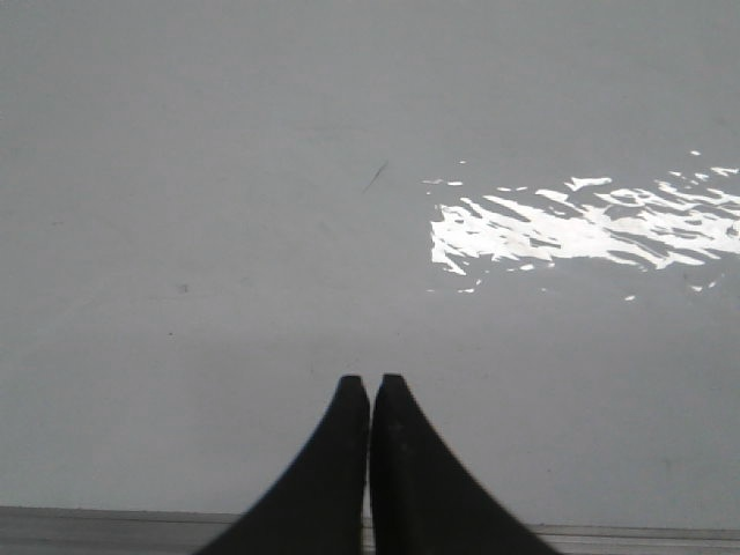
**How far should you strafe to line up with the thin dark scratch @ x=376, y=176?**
0.2in right to line up with the thin dark scratch @ x=376, y=176.

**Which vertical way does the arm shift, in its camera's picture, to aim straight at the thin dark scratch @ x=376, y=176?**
Up in the wrist-cam view.

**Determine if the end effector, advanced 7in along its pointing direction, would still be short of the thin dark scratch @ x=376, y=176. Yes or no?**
no

